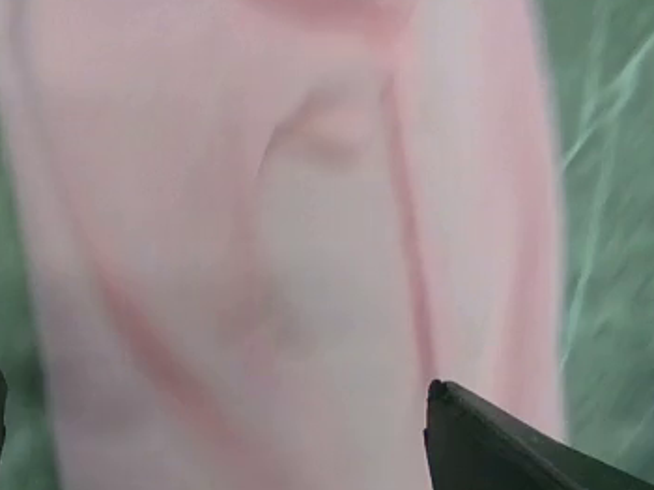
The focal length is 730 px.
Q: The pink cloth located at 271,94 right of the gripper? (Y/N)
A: Y.
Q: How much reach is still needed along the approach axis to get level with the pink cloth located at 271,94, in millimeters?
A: 156 millimeters or so.
